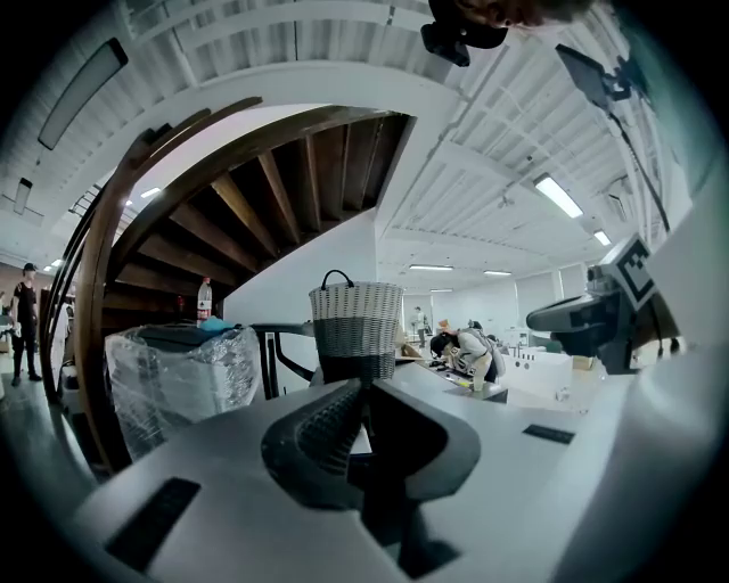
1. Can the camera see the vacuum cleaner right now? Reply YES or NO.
NO
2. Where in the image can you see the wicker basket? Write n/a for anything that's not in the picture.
[355, 329]
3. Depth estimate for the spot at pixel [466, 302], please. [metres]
4.98 m
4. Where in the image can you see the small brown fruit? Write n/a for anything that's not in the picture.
n/a
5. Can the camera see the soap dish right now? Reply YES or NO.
NO
